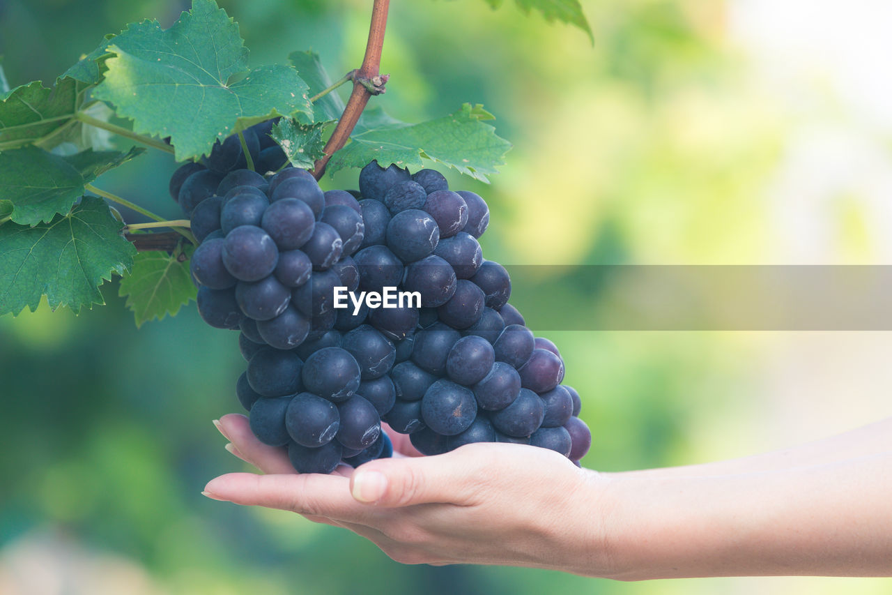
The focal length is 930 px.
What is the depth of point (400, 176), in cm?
40.3
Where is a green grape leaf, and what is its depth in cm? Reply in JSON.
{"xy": [427, 143], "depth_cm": 41.4}
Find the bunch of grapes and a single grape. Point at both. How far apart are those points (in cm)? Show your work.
Bunch of grapes: at (359, 344), depth ≈ 38.8 cm
Single grape: at (331, 374), depth ≈ 37.5 cm
Difference across the image ≈ 1.6 cm
Depth difference = 38.8 - 37.5 = 1.3 cm
Distance = sqrt(difference across the image^2 + depth difference^2) = sqrt(1.6^2 + 1.3^2) = 2.1 cm
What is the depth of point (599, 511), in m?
0.421
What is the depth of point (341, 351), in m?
0.382
